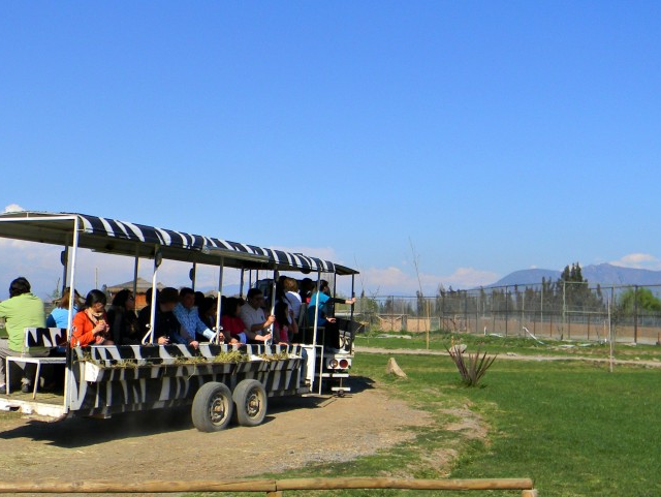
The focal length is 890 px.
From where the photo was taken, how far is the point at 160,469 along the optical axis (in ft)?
29.9

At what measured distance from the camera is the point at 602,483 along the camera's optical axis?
9282 millimetres

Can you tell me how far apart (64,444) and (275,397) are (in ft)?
18.4

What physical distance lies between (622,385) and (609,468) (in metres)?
10.6

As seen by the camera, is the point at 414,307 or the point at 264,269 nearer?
the point at 264,269

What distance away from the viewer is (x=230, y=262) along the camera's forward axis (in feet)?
48.5

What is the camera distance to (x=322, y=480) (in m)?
5.82

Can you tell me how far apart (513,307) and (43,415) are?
3762 cm

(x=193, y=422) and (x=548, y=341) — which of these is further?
(x=548, y=341)

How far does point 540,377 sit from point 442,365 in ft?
13.5

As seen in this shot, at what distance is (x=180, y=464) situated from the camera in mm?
9462

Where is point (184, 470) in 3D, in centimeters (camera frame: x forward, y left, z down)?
(909, 152, 231)

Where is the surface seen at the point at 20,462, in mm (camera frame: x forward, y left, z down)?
(9187, 3278, 2257)

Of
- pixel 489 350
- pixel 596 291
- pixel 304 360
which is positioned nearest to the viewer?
pixel 304 360

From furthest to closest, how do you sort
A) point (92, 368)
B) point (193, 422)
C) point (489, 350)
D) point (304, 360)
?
point (489, 350)
point (304, 360)
point (193, 422)
point (92, 368)

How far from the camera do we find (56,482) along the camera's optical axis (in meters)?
5.83

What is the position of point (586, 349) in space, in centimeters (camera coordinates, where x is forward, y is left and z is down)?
(3507, -1003, 399)

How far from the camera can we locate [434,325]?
5101cm

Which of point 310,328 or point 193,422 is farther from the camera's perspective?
point 310,328

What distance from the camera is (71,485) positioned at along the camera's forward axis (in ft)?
18.9

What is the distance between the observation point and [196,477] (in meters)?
8.66

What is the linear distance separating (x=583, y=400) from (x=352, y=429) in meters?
6.18

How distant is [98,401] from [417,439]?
4.27 meters
